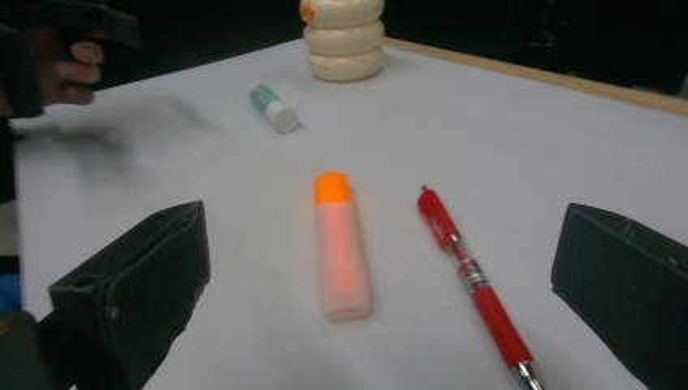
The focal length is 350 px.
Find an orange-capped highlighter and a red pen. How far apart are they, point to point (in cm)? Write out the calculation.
Orange-capped highlighter: at (341, 244), depth ≈ 20.3 cm
Red pen: at (471, 281), depth ≈ 18.5 cm
Difference in the image plane ≈ 7.0 cm
Depth difference = 20.3 − 18.5 = 1.8 cm
Distance = √(difference in the image plane² + depth difference²) = √(7.0² + 1.8²) = 7.2 cm
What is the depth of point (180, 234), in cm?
7.6
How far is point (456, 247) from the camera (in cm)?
20.2
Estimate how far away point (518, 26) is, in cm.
142.4
